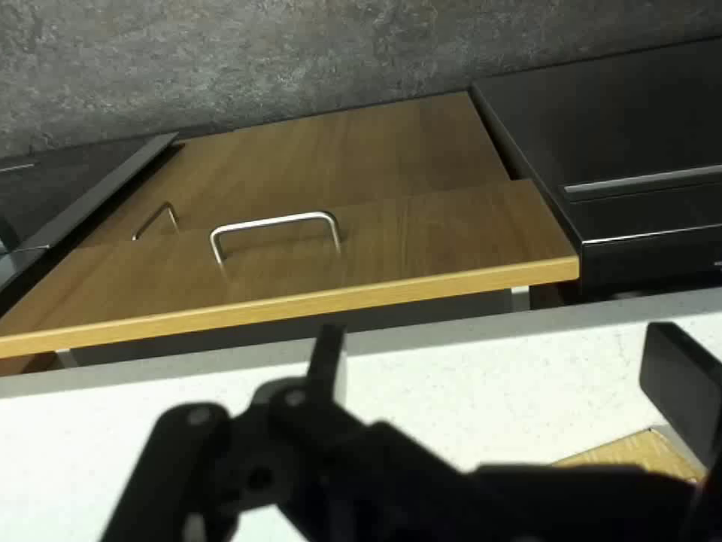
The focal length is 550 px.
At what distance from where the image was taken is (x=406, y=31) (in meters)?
1.057

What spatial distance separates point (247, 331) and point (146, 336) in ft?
0.246

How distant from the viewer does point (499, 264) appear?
37.5 centimetres

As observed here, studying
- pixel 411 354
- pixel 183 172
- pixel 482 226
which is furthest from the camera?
pixel 183 172

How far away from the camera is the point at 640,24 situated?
3.311 ft

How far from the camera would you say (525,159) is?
22.50 inches

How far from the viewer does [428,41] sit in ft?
3.481

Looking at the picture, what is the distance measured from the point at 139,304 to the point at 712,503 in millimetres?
422

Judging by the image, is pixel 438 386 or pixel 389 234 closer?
pixel 438 386

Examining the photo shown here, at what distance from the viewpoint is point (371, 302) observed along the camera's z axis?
391mm

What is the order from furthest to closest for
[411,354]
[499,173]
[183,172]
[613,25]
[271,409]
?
[613,25] > [183,172] > [499,173] > [411,354] > [271,409]

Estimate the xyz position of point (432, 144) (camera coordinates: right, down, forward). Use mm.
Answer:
(101, -180, 778)

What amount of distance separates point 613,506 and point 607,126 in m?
0.602

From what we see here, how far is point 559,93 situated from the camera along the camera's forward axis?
768 millimetres

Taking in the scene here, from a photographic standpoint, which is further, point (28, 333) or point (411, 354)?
point (28, 333)

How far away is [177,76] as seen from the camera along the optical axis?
1.143 metres

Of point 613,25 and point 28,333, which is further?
point 613,25

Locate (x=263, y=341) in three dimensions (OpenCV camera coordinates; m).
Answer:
(-0.074, 0.054, 0.425)

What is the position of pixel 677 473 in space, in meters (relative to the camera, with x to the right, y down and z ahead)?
(0.227, 0.146, 0.387)

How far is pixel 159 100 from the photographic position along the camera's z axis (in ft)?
3.850

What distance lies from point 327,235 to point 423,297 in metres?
0.119

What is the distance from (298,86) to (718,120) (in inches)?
31.19

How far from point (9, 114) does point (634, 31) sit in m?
1.284
